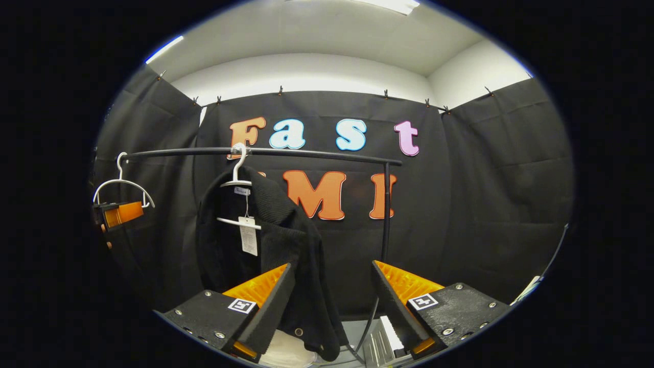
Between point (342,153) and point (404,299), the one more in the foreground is point (404,299).
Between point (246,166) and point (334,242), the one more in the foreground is point (246,166).
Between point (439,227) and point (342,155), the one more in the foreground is point (342,155).
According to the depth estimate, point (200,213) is 12.9 in from the camera.
